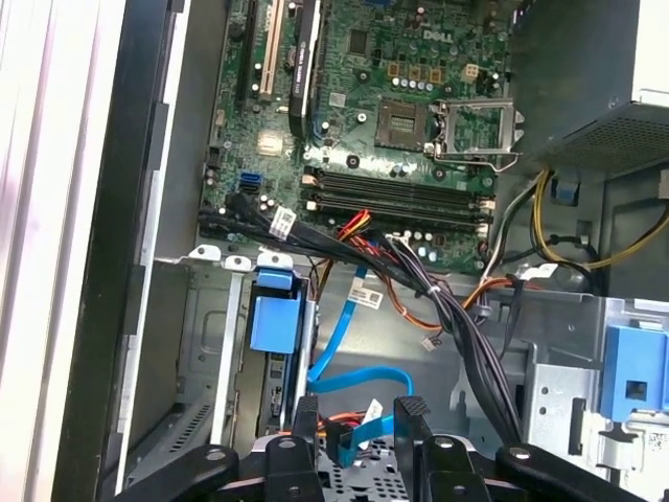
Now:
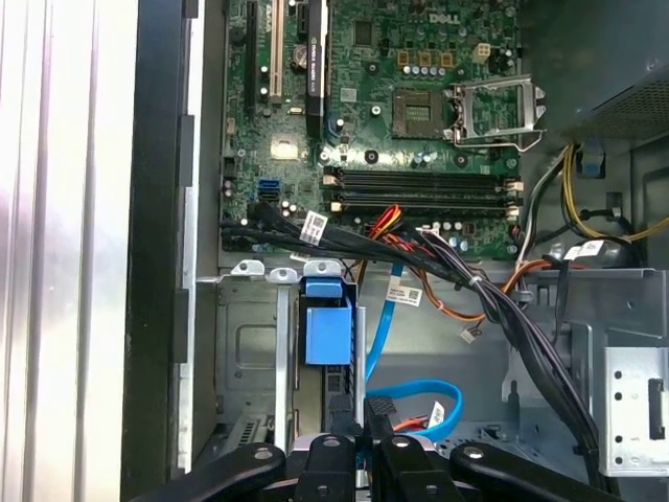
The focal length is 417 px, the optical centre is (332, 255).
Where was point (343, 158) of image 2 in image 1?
[325, 160]
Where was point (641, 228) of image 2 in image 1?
[605, 257]
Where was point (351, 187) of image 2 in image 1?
[330, 189]
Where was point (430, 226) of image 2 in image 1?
[400, 234]
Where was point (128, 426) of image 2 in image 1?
[72, 387]
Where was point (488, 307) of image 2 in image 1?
[443, 317]
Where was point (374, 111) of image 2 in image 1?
[360, 118]
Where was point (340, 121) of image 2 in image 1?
[325, 124]
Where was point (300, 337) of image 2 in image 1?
[248, 323]
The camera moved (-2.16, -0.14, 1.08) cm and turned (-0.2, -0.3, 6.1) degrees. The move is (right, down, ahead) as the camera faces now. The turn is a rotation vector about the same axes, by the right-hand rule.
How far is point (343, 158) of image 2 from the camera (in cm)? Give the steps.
Match in image 1: (325, 160)
Lens distortion: small
Without the rotation = (325, 160) rotated by (0.2, 0.3, -6.1) degrees = (317, 160)
Disparity in x = 317 − 343 = -26 px
Pixels from centre = 317 − 332 = -15 px
Depth = (focal length × move right − pixels from centre × move ahead) ÷ disparity = (417 × (-2.16) − (-15) × 1.08) ÷ (-26) = (-900.72 − (-16.2)) ÷ (-26) = -884.52 ÷ (-26) = 34.0 cm
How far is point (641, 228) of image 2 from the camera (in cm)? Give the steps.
Match in image 1: (605, 257)
Lens distortion: small
Without the rotation = (605, 257) rotated by (0.2, 0.3, -6.1) degrees = (607, 226)
Disparity in x = 607 − 641 = -34 px
Pixels from centre = 607 − 332 = 275 px
Depth = (focal length × move right − pixels from centre × move ahead) ÷ disparity = (417 × (-2.16) − 275 × 1.08) ÷ (-34) = (-900.72 − 297) ÷ (-34) = -1197.72 ÷ (-34) = 35.2 cm
